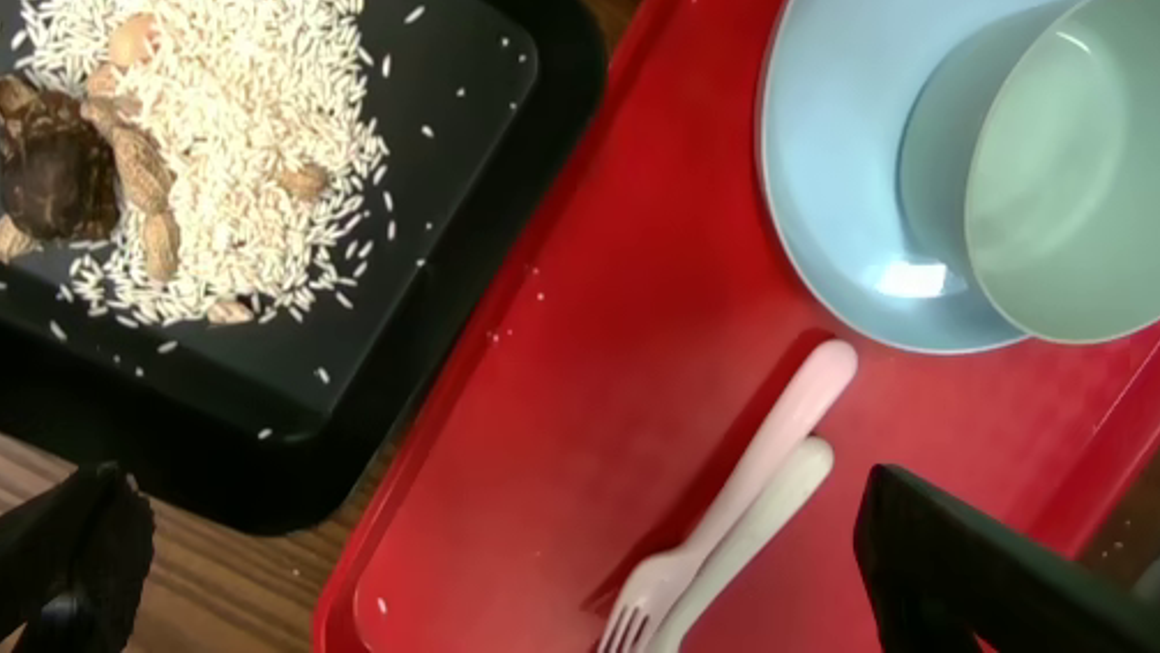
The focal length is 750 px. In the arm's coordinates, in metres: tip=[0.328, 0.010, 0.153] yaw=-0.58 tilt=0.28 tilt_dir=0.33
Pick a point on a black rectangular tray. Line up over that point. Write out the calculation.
Black rectangular tray: pixel (455, 169)
Where the gripper would land: (416, 228)
Gap right in the image ≈ 0.013 m
Gap up in the image ≈ 0.019 m
Image right, in the arm's axes = (cos(yaw), sin(yaw)) = (cos(-0.58), sin(-0.58)) = (0.836, -0.548)
Image up, in the arm's axes = (-sin(yaw), cos(yaw)) = (0.548, 0.836)
Move = gap right × image right + gap up × image up = 0.013 × (0.836, -0.548) + 0.019 × (0.548, 0.836) = (0.021, 0.009) m
Goal = tip + move = (0.328, 0.010) + (0.021, 0.009) = (0.349, 0.019) m
Length of the move = √(0.021² + 0.009²) = 0.023 m
Lined up before moving (within 0.02 m)? 0.023 ≥ 0.02, so no
